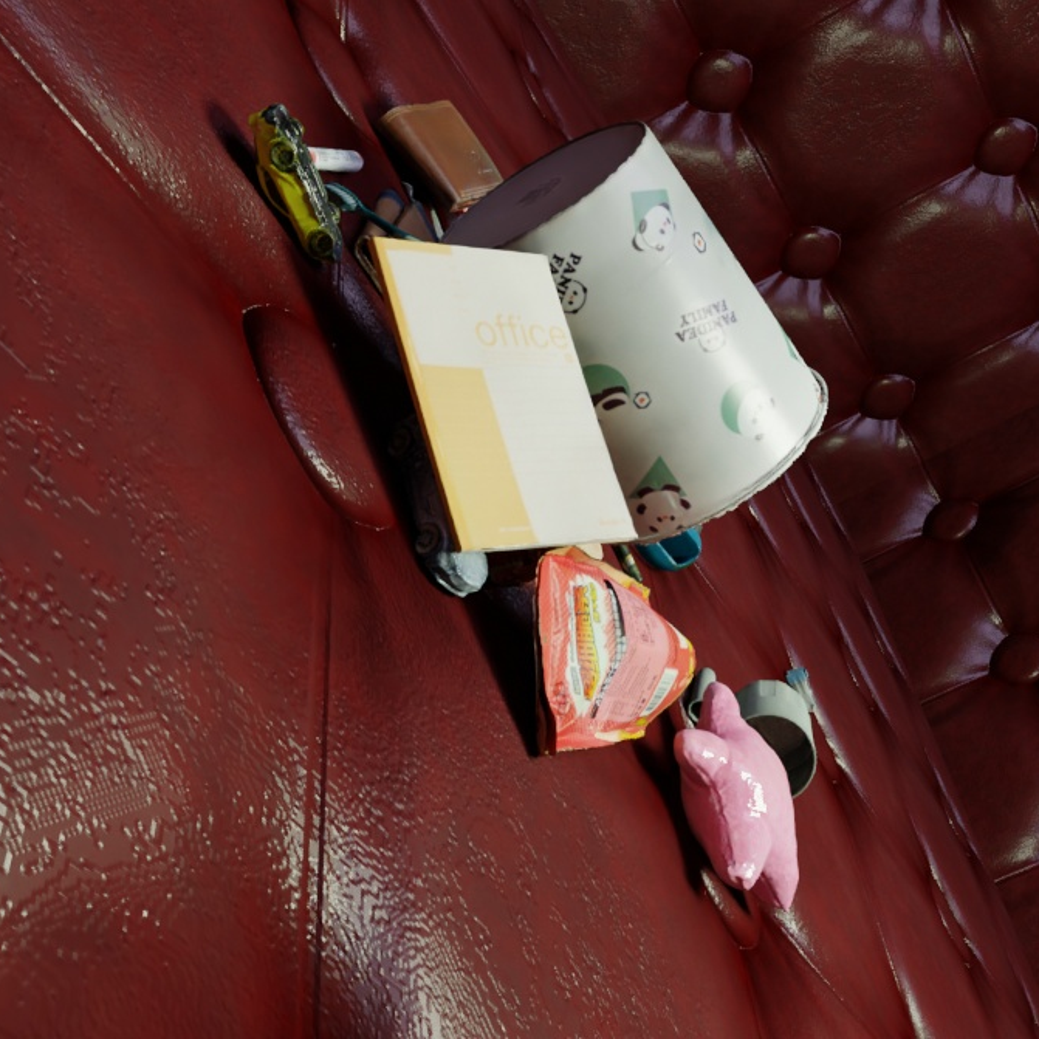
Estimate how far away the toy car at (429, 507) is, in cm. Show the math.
Endpoints: (392, 430), (476, 593)
Actual span ~ 11.1 cm
Span in pixels = sqrt((476 - 392)**2 + (593 - 430)**2) = 183 px
Focal length ~ 1420 px
Depth = focal length * actual span / span in pixels = 1420 * 11.1 / 183 = 86.1 cm
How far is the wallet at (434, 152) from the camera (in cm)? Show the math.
Endpoints: (399, 105), (471, 206)
Actual span ~ 10.8 cm
Span in pixels = sqrt((471 - 399)**2 + (206 - 105)**2) = 124 px
Depth = focal length * actual span / span in pixels = 1420 * 10.8 / 124 = 123.7 cm
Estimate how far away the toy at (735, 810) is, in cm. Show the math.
Endpoints: (717, 681), (753, 895)
Actual span ~ 16.6 cm
Span in pixels = sqrt((753 - 717)**2 + (895 - 681)**2) = 217 px
Depth = focal length * actual span / span in pixels = 1420 * 16.6 / 217 = 108.6 cm
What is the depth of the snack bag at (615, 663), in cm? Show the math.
Endpoints: (576, 548), (576, 750)
Actual span ~ 13.2 cm
Span in pixels = 750 - 548 = 202 px
Depth = focal length * actual span / span in pixels = 1420 * 13.2 / 202 = 92.8 cm
